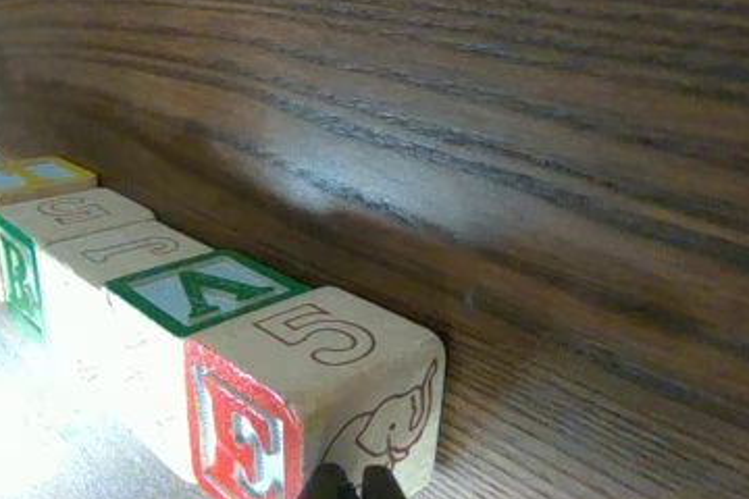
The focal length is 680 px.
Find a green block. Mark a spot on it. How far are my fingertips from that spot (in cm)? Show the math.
Where the fingertips would meet: at (346, 497), depth ~ 9.5 cm
Green block: at (17, 254), depth ~ 15.9 cm
Ahead = object depth - fingertip depth = 15.9 - 9.5 = 6.4 cm
Right of the fingertips ~ -7.8 cm
Down from the fingertips ~ -3.4 cm
Total distance = sqrt(ahead**2 + right**2 + down**2) = sqrt(6.4**2 + (-7.8)**2 + (-3.4)**2) = 10.6 cm
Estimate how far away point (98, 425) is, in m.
0.24
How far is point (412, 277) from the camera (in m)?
0.11
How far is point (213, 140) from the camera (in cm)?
14.5
